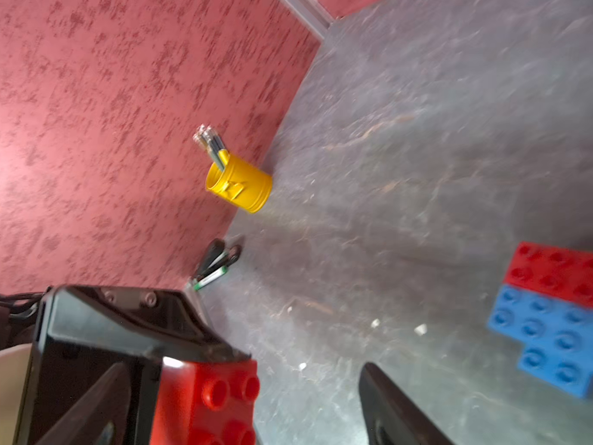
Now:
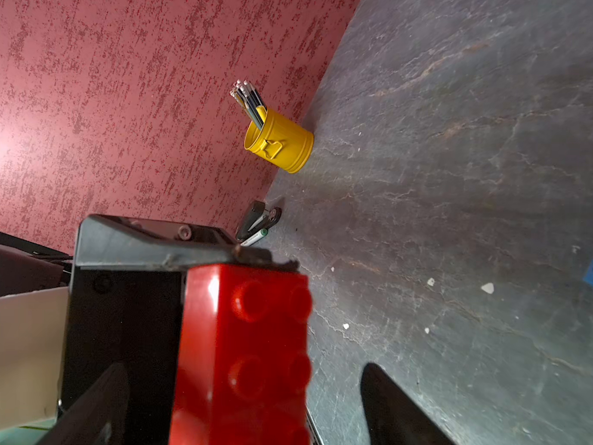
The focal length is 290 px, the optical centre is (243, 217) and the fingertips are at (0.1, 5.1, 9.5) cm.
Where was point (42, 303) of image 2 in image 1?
[4, 364]
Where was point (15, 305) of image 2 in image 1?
out of view
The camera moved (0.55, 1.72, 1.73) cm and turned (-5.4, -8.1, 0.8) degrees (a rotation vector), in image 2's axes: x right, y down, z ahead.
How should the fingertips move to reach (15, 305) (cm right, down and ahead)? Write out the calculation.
In image 1: out of view, so can't triangulate
Estimated depth ~ 11.4 cm
Right of the camera ~ -9.0 cm
Down from the camera ~ 3.3 cm
From the fingertips = (right, down, depth) - fingertips = (-9.0, 3.3, 11.4) - (0.1, 5.1, 9.5) = (-9.1, -1.8, 1.9) cm
If I closed now, would that point be between the fingertips? no
